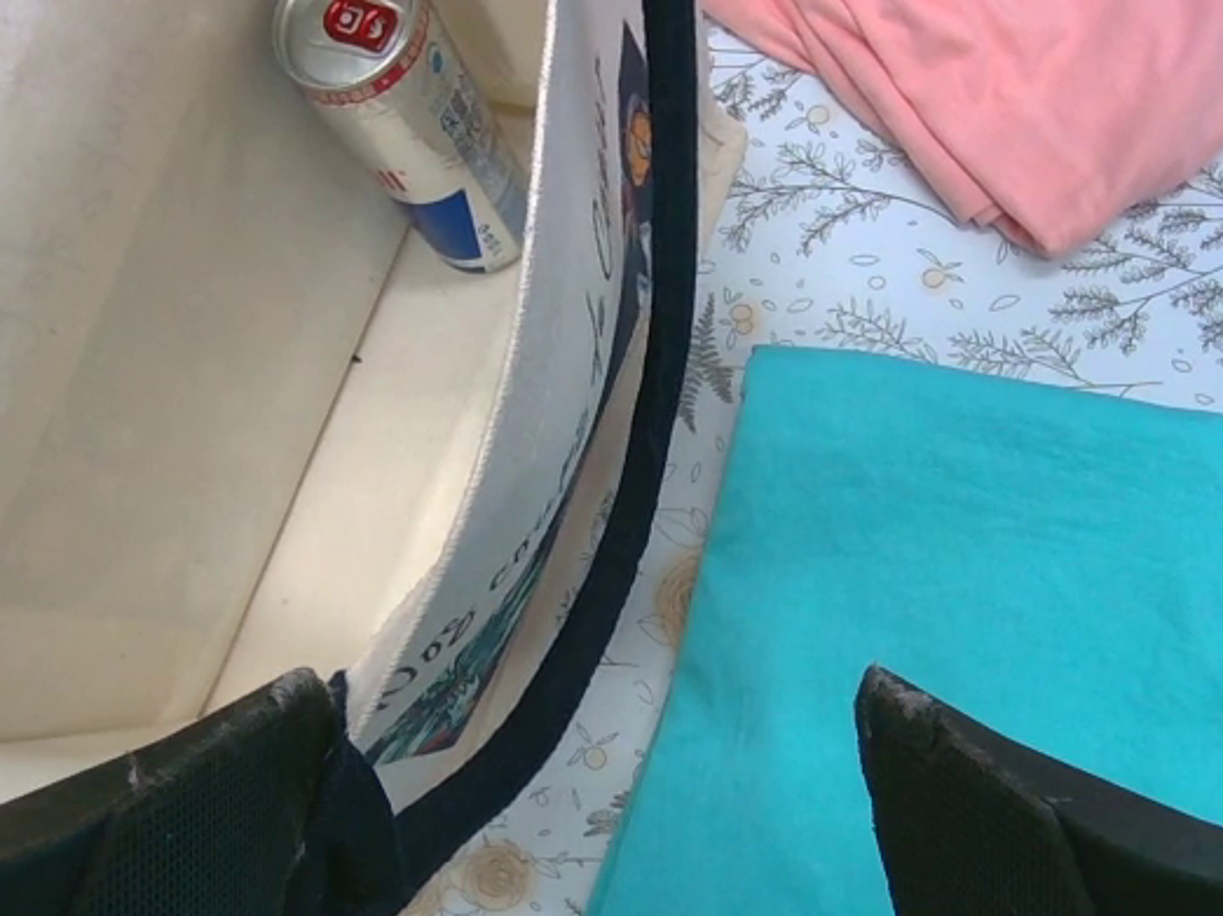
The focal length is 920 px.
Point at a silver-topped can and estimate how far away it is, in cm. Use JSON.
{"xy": [378, 69], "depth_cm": 28.9}
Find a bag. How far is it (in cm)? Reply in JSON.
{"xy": [169, 458], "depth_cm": 33.2}
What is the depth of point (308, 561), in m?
0.414
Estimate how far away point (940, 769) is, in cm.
11.1
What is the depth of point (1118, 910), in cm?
7.2
